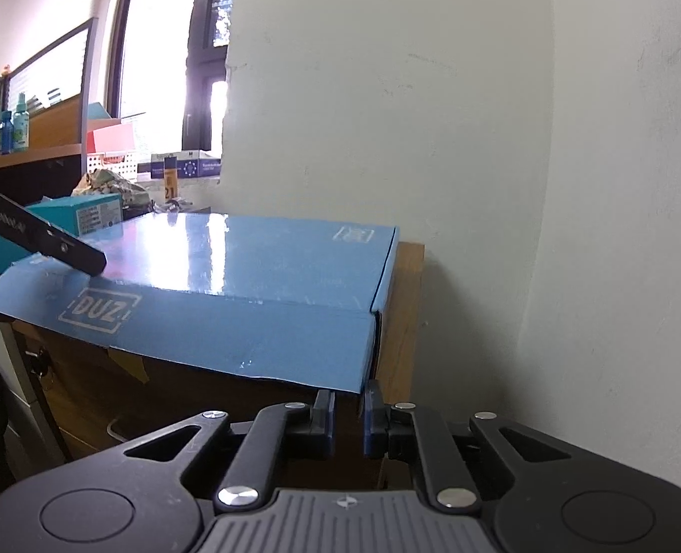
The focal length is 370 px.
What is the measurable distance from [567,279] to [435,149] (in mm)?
288

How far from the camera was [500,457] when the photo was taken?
0.065 m

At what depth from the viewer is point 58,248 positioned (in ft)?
0.567

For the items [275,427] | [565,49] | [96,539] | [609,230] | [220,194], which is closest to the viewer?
[96,539]

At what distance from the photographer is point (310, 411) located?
0.322ft

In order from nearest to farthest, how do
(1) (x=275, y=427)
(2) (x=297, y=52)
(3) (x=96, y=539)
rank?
(3) (x=96, y=539) < (1) (x=275, y=427) < (2) (x=297, y=52)

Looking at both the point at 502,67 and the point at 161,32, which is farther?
the point at 161,32

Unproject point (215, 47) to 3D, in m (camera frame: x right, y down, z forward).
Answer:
(-0.613, -1.130, 1.500)

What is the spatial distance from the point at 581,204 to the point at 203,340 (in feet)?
1.379

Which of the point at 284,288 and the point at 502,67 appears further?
the point at 502,67

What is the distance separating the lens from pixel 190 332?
17.8 cm

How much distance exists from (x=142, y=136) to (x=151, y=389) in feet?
6.698

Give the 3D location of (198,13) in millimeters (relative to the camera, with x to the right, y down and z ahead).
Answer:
(-723, -1350, 1448)

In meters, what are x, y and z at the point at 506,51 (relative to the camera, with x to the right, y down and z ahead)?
(0.258, -0.362, 0.470)

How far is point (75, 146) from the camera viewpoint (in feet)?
2.293

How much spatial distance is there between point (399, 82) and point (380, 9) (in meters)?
0.142

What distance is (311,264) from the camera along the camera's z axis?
10.60 inches

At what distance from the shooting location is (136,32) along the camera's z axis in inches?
63.14

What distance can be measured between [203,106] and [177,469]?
1.902 m

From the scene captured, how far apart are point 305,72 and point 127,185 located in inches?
14.18

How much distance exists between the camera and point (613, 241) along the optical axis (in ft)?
0.923

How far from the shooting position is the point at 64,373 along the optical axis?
28.5 centimetres
